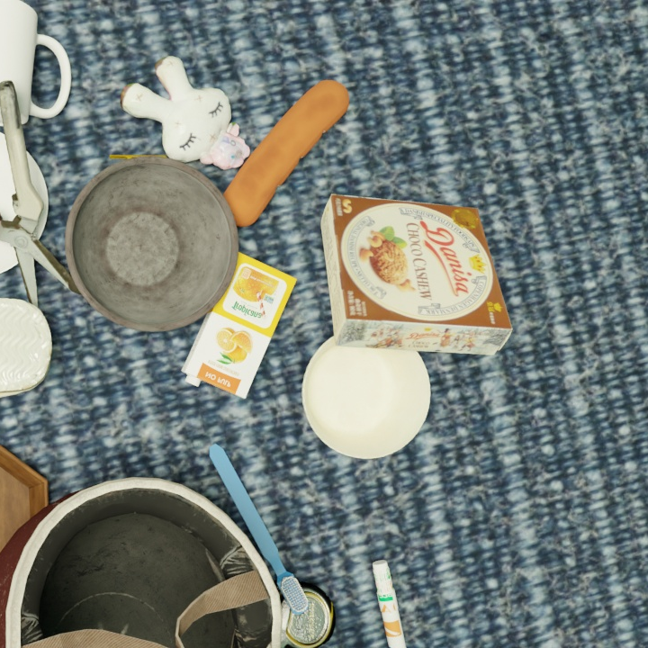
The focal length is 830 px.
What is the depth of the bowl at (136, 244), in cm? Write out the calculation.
Edges: (152, 156), (152, 331)
Real span ≈ 15.1 cm
Span in the image = 331 − 156 = 175 px
Distance from the camera = focal length × real span ÷ span in the image = 830 × 15.1 ÷ 175 = 71.6 cm
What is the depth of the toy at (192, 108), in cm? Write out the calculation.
Edges: (155, 66), (244, 162)
Real span ≈ 11.8 cm
Span in the image = √((244 − 155)² + (162 − 66)²) = 131 px
Distance from the camera = focal length × real span ÷ span in the image = 830 × 11.8 ÷ 131 = 74.8 cm
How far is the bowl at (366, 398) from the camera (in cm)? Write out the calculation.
Edges: (302, 398), (430, 398)
Real span ≈ 11.6 cm
Span in the image = 430 − 302 = 128 px
Distance from the camera = focal length × real span ÷ span in the image = 830 × 11.6 ÷ 128 = 75.2 cm
